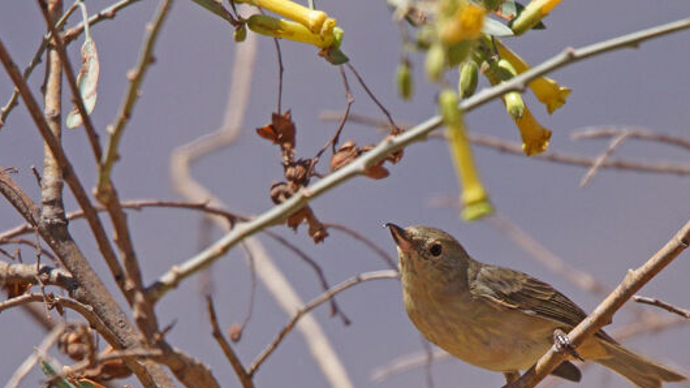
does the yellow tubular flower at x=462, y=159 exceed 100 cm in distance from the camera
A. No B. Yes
A. No
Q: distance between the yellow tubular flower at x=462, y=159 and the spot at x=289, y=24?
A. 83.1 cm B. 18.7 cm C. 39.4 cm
B. 18.7 cm
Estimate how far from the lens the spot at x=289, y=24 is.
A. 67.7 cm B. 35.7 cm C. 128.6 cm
A. 67.7 cm
